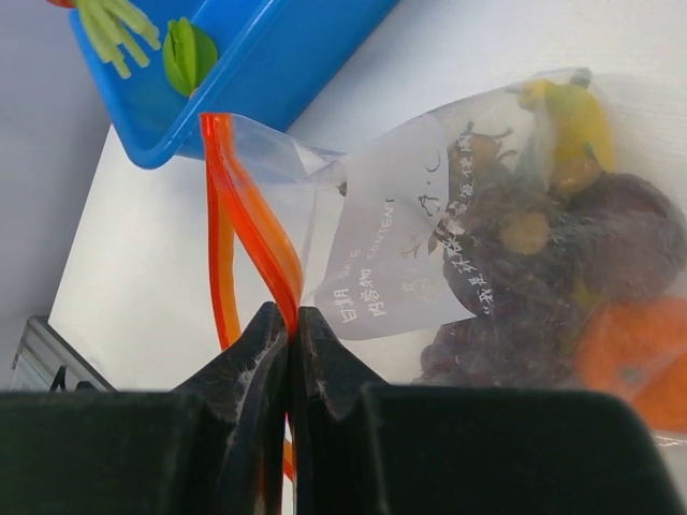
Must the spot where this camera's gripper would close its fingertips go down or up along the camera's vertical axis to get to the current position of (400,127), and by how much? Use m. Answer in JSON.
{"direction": "up", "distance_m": 0.111}

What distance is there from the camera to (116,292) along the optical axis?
57.0 cm

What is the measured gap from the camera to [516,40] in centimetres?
35.6

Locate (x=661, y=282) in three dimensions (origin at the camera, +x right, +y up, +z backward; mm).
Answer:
(177, -14, -276)

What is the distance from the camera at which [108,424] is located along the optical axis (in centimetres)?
3.2

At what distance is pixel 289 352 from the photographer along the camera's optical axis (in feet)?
0.39

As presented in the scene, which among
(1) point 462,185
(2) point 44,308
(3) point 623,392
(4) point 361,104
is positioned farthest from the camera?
(2) point 44,308

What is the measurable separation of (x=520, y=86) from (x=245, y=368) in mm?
306

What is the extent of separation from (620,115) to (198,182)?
1.315ft

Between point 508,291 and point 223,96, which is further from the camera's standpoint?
point 223,96

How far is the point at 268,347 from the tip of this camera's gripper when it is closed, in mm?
42

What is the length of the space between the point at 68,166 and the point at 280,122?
40.3cm

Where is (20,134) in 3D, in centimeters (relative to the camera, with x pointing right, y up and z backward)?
(-43.8, 16.7, -58.4)

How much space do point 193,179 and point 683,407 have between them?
0.47 metres

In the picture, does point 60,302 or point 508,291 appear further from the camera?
point 60,302

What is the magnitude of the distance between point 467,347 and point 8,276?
653 mm

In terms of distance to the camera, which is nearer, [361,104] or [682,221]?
[682,221]

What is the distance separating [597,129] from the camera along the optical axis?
0.995 feet

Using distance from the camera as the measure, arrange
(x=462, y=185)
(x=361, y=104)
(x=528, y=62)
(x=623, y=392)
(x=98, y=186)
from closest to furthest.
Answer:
(x=623, y=392)
(x=462, y=185)
(x=528, y=62)
(x=361, y=104)
(x=98, y=186)

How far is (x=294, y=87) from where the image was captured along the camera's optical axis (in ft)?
1.35

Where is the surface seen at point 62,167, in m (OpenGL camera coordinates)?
(-0.412, 0.132, -0.640)

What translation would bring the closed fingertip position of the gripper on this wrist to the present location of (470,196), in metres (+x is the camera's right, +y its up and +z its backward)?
(0.099, 0.057, -0.161)

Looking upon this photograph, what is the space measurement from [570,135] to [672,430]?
0.18 meters

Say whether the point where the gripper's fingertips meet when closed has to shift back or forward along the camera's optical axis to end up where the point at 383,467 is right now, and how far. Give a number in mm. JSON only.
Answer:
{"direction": "back", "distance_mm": 115}

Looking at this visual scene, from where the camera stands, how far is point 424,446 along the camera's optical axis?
3.3cm

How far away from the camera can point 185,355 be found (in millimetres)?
489

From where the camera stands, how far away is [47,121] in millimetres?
604
